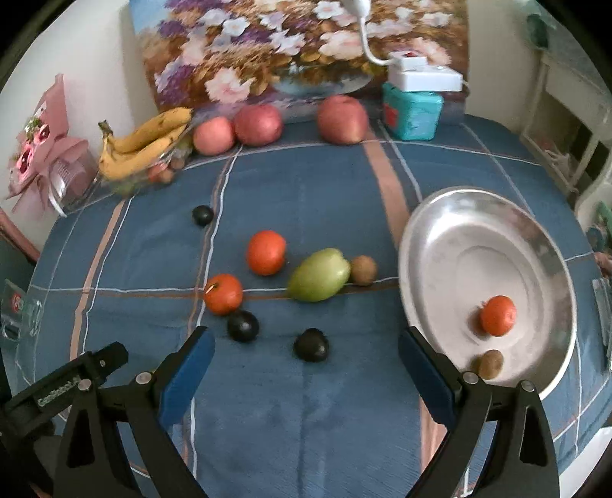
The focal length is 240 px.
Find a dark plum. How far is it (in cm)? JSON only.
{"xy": [312, 344], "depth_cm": 16.9}
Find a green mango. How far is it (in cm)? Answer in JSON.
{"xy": [320, 279], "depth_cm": 18.0}
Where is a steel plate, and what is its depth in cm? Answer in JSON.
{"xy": [438, 238], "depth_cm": 21.5}
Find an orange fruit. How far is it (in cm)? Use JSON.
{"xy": [498, 314], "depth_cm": 14.4}
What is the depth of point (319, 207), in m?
0.250
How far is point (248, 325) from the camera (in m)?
0.180
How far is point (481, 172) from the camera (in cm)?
26.2
